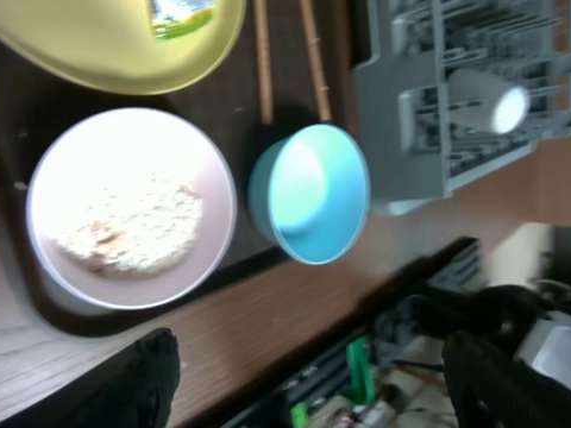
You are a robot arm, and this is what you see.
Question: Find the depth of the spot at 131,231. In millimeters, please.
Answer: Looks like 270 millimeters.

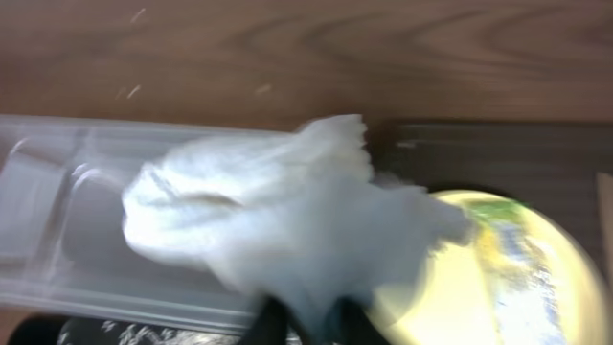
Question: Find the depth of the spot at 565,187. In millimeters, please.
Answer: Looks like 287 millimeters.

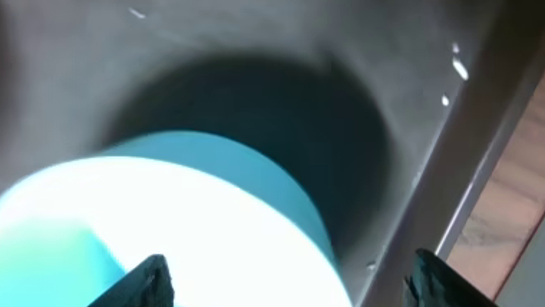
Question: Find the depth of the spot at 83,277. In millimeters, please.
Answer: Looks like 181 millimeters.

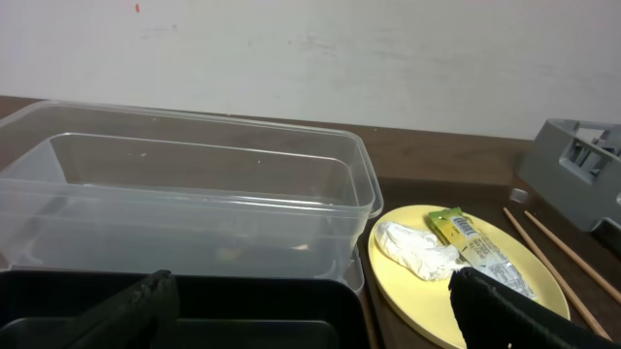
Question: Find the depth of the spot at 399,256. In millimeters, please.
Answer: Looks like 312 millimeters.

